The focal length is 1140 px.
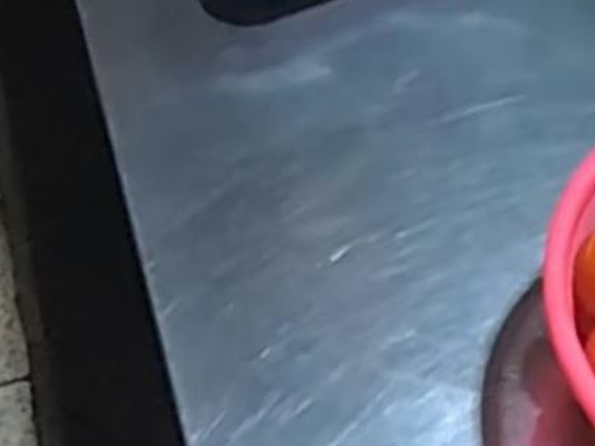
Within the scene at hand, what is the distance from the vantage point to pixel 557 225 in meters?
0.57

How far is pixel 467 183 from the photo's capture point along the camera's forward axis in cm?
73.9

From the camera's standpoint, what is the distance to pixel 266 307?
70.9cm

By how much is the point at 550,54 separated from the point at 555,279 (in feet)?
0.96

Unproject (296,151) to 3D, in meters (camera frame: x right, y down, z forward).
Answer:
(-0.001, -0.047, 0.759)

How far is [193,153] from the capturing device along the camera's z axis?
0.76 m

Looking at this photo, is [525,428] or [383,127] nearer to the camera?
[525,428]

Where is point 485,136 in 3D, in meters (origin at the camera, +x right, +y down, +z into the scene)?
(0.127, -0.059, 0.758)

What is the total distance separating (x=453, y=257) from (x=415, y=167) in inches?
2.79

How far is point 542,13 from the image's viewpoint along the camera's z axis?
0.82 m

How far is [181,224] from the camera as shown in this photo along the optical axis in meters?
0.74

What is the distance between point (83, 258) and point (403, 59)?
95.7cm

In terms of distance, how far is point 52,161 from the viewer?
5.914ft

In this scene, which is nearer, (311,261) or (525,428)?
(525,428)

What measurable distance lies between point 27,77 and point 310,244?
4.233 ft

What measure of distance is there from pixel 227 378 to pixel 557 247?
0.23 m

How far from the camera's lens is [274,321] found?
0.70m

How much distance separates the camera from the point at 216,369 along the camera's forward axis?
2.270 ft

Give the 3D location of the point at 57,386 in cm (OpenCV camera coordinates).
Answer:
(-31.6, 21.7, 157.5)

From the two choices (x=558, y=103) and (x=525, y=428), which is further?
(x=558, y=103)

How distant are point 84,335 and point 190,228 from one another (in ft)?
2.97
